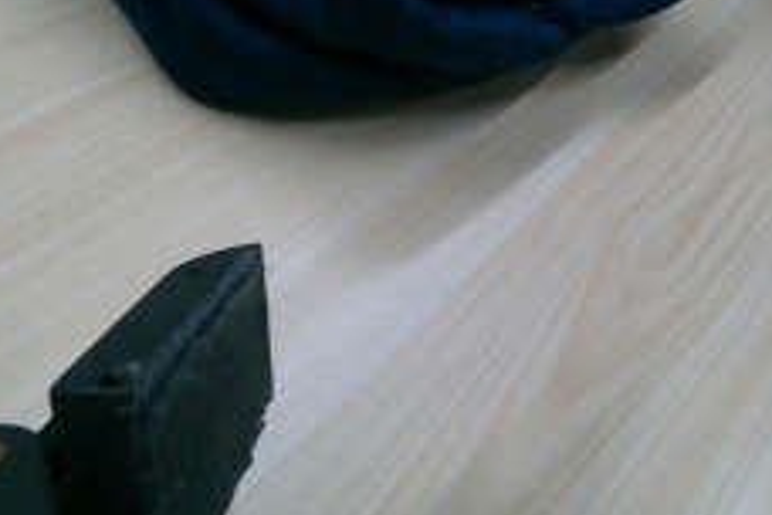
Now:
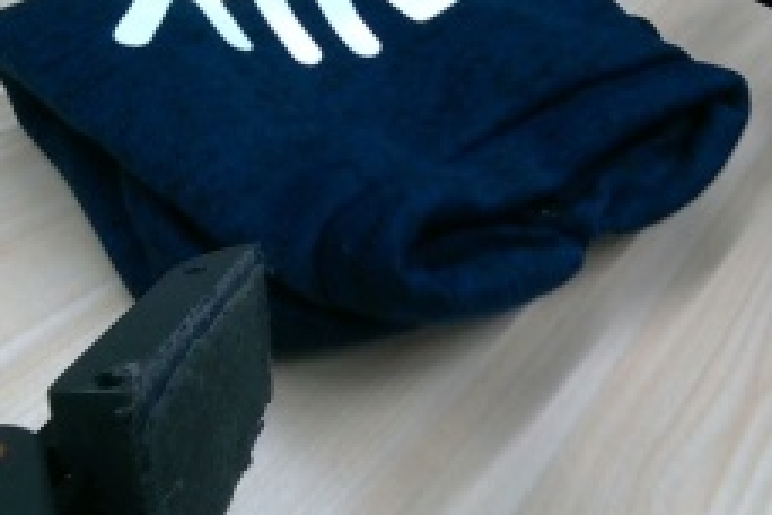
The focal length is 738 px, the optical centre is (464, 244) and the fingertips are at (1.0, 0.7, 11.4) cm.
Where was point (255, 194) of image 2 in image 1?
out of view
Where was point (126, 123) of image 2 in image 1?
out of view
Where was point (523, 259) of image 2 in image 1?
[510, 19]
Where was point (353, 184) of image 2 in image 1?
out of view
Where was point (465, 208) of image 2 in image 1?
out of view
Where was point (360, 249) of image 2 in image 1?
out of view
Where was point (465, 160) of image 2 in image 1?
out of view
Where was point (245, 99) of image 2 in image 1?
out of view
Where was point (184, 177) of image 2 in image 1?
out of view
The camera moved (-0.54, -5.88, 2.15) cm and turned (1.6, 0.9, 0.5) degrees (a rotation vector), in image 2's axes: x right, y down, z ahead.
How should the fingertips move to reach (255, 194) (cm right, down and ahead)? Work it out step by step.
Same point in image 1: out of view, so can't triangulate
Depth by eye ≈ 17.0 cm
Right of the camera = (x - centre x) · depth / focal length = (255 - 464) · 17.0 / 738 = -4.8 cm
Down from the camera = (y - centre y) · depth / focal length = (194 - 244) · 17.0 / 738 = -1.2 cm
From the fingertips = (right, down, depth) - fingertips = (-4.8, -1.2, 17.0) - (1.0, 0.7, 11.4) = (-5.8, -1.9, 5.6) cm
Between the fingers? no
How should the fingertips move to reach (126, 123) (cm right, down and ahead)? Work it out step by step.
Same point in image 1: out of view, so can't triangulate
Depth by eye ≈ 17.5 cm
Right of the camera = (x - centre x) · depth / focal length = (126 - 464) · 17.5 / 738 = -8.0 cm
Down from the camera = (y - centre y) · depth / focal length = (123 - 244) · 17.5 / 738 = -2.9 cm
From the fingertips = (right, down, depth) - fingertips = (-8.0, -2.9, 17.5) - (1.0, 0.7, 11.4) = (-9.0, -3.6, 6.1) cm
Between the fingers? no
